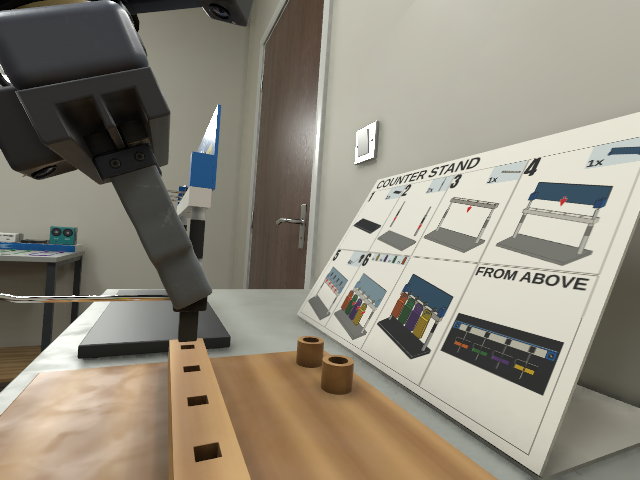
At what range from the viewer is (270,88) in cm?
160.9

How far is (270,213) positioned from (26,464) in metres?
1.319

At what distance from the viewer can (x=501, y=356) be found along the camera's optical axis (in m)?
0.252

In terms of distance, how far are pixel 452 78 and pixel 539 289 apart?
0.424 metres

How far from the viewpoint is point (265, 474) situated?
176 millimetres

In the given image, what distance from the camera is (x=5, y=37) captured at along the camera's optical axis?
11.3cm

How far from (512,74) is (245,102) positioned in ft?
6.507

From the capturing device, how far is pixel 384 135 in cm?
71.1

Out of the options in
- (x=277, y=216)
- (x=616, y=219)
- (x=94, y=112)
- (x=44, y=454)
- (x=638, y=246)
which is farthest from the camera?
(x=277, y=216)

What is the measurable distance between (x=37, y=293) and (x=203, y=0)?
2165 mm

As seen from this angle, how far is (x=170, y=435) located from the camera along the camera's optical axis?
180mm

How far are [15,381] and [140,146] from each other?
26.4cm

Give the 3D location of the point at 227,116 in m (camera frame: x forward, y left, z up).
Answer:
(2.130, 0.604, 0.806)

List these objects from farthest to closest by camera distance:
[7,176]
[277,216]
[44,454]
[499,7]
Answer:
[7,176]
[277,216]
[499,7]
[44,454]

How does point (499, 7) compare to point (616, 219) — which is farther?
point (499, 7)

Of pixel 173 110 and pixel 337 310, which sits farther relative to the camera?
pixel 173 110

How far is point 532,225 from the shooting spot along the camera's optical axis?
299mm

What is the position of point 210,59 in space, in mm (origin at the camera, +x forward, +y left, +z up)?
(2078, 697, 1149)

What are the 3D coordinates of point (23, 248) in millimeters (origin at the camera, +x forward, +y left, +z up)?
(1567, 1423, -41)

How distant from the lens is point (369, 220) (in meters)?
0.566

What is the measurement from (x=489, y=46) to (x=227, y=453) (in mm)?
589

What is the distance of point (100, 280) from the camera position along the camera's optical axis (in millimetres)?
1853

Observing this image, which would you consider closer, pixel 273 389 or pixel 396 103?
pixel 273 389
